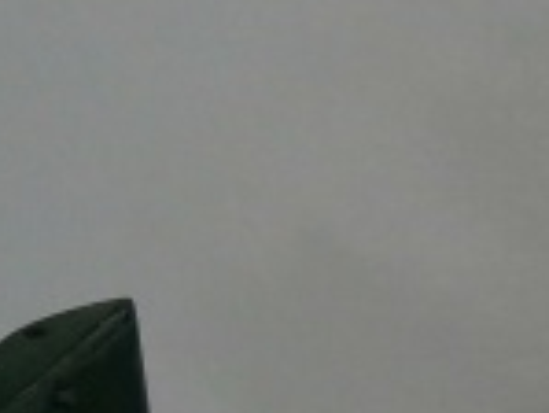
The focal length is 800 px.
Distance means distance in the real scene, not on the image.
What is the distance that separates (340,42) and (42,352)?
0.471ft

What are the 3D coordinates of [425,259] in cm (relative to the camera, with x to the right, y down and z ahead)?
(3.3, 1.1, 17.1)

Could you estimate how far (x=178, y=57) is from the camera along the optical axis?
216mm

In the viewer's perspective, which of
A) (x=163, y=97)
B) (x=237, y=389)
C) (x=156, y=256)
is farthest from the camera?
(x=163, y=97)

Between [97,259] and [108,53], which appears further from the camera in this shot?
[108,53]

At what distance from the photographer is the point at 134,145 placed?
8.09 inches

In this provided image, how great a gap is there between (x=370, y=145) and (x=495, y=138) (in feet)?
0.096

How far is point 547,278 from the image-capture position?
0.161m

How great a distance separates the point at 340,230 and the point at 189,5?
0.263 ft

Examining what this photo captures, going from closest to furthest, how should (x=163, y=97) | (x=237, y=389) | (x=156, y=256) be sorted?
1. (x=237, y=389)
2. (x=156, y=256)
3. (x=163, y=97)

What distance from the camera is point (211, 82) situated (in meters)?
0.210

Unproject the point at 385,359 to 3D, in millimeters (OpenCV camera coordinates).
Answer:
(23, 31, 162)

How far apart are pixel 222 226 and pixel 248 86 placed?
3.9cm

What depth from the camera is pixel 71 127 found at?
0.213m

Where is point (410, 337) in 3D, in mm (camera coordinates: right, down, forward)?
(28, 27, 163)

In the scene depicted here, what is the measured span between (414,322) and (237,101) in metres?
0.073

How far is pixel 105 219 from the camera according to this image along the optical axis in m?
0.197

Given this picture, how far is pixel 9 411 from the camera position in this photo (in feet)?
0.232

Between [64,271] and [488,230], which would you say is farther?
[64,271]

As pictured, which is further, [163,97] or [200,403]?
[163,97]

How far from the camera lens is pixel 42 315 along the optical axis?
18.6cm

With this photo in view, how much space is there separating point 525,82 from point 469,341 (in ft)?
0.219

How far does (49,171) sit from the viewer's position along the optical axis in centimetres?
20.8
